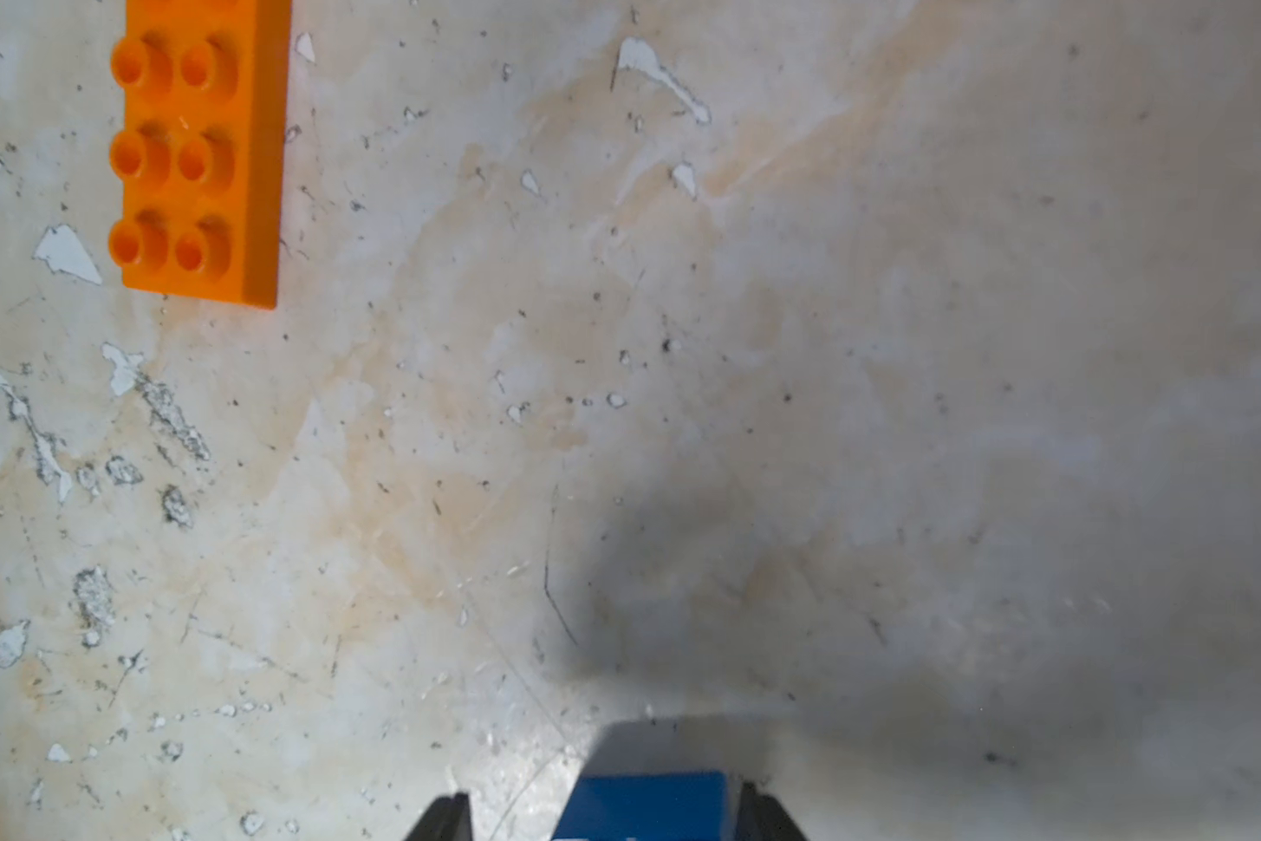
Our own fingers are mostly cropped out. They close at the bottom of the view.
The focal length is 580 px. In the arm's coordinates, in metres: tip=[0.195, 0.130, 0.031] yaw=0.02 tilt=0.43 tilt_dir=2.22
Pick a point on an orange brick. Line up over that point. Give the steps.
Orange brick: pixel (198, 63)
Spot straight below the gripper: (620, 743)
Gap right in the picture: about -0.084 m
Gap up in the picture: about 0.126 m
Picture right, in the arm's axes = (cos(yaw), sin(yaw)) = (cos(0.02), sin(0.02)) = (1.000, 0.020)
Picture up, in the arm's axes = (-sin(yaw), cos(yaw)) = (-0.020, 1.000)
Move = gap right * picture right + gap up * picture up = -0.084 * (1.000, 0.020) + 0.126 * (-0.020, 1.000) = (-0.087, 0.124) m
Target = tip + move = (0.195, 0.130) + (-0.087, 0.124) = (0.108, 0.254) m
Distance to move = sqrt((-0.087)^2 + 0.124^2) = 0.151 m
Lined up before moving (within 0.02 m)? 0.151 >= 0.02, so no
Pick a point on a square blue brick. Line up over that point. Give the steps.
Square blue brick: pixel (643, 829)
Spot straight below the gripper: (620, 743)
Gap right in the picture: about 0.008 m
Gap up in the picture: about -0.003 m
Picture right, in the arm's axes = (cos(yaw), sin(yaw)) = (cos(0.02), sin(0.02)) = (1.000, 0.020)
Picture up, in the arm's axes = (-sin(yaw), cos(yaw)) = (-0.020, 1.000)
Move = gap right * picture right + gap up * picture up = 0.008 * (1.000, 0.020) + (-0.003) * (-0.020, 1.000) = (0.008, -0.003) m
Target = tip + move = (0.195, 0.130) + (0.008, -0.003) = (0.203, 0.127) m
Distance to move = sqrt(0.008^2 + (-0.003)^2) = 0.009 m
Lined up before moving (within 0.02 m)? 0.009 < 0.02, so yes
